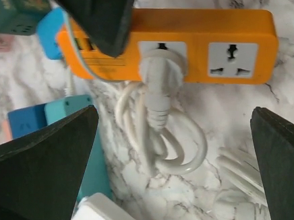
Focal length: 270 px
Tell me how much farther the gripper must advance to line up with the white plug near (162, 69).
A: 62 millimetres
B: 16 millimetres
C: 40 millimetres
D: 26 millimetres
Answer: C: 40 millimetres
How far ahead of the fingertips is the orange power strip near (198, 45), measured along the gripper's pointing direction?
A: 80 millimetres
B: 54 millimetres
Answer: B: 54 millimetres
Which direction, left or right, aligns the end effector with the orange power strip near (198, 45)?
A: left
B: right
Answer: B: right
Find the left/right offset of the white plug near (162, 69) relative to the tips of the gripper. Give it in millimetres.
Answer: Left 10 millimetres
